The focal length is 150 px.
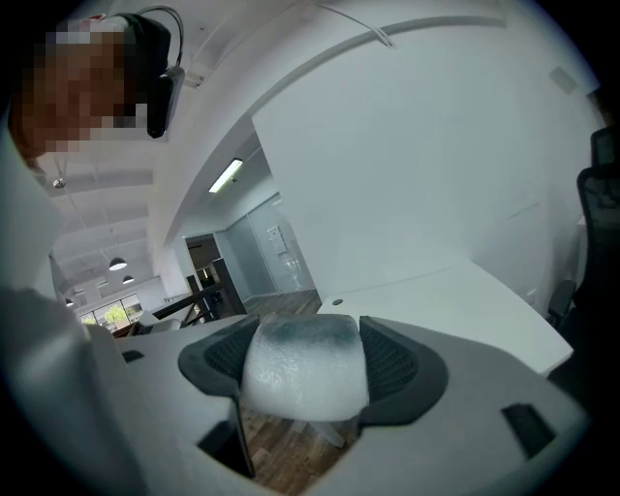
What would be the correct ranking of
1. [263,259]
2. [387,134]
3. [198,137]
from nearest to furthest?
[387,134], [198,137], [263,259]

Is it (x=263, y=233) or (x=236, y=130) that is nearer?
(x=236, y=130)

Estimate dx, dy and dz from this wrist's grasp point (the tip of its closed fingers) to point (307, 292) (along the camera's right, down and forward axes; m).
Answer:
(-0.029, 1.084, 3.419)

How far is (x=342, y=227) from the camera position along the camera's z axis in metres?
0.777

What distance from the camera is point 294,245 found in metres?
3.415

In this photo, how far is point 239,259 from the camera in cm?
436.6

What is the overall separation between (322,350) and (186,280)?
3264mm

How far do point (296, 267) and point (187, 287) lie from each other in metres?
2.843

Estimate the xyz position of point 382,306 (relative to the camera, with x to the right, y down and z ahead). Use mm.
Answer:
(318, 263, 572)

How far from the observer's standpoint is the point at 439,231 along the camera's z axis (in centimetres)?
55.8

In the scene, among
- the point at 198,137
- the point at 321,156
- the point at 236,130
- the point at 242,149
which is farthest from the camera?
the point at 242,149

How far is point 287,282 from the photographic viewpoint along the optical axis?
3.808 m

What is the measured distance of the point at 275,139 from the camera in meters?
0.827

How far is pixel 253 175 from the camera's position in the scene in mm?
3276

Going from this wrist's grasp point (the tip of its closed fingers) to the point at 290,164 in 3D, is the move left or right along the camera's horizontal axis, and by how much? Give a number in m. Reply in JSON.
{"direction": "left", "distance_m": 0.109}

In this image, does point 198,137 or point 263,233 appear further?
point 263,233

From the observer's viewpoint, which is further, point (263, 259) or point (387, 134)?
point (263, 259)

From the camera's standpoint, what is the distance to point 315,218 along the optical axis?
0.836 metres

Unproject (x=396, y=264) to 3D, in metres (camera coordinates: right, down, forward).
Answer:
(0.453, 0.097, 0.688)

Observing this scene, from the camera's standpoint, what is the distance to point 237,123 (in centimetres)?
87.3

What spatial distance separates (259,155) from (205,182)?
1738 millimetres

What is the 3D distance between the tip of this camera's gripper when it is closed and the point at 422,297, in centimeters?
63.2

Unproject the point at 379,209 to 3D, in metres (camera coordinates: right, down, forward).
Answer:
(0.347, -0.180, 0.671)

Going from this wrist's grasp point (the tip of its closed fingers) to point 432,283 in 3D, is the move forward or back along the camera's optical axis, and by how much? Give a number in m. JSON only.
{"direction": "forward", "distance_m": 0.437}

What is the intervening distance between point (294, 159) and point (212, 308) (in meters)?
1.673

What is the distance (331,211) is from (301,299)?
276.5cm

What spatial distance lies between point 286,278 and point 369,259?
3.279m
